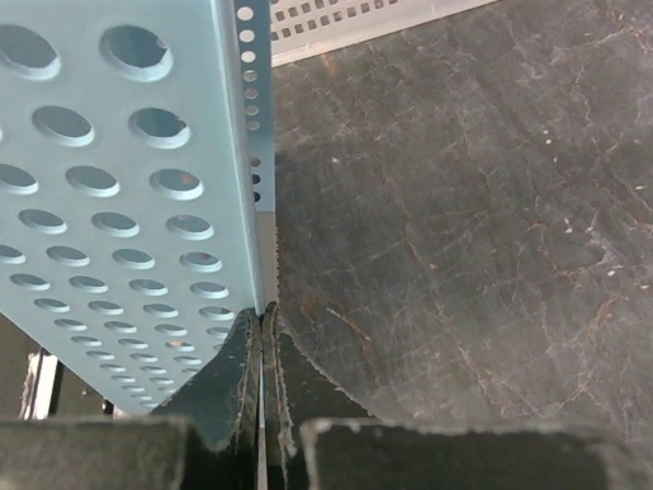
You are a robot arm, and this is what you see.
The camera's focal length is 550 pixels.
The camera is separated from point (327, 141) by 392 mm.
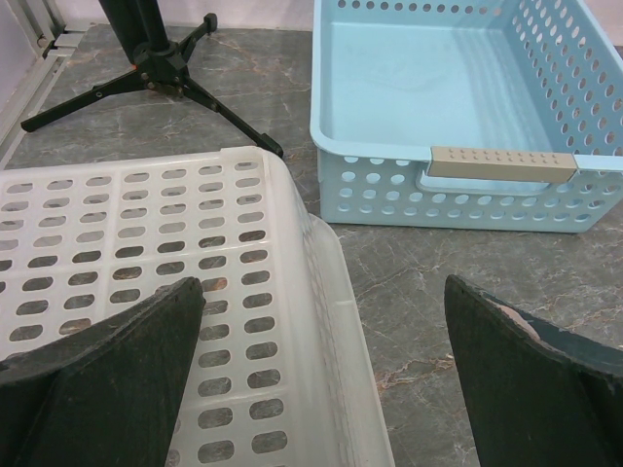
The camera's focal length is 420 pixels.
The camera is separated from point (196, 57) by 408 mm.
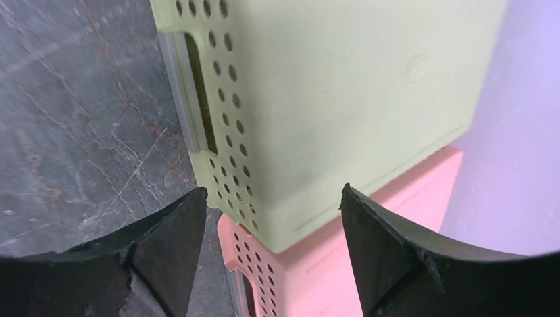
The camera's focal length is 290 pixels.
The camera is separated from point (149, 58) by 175 mm.
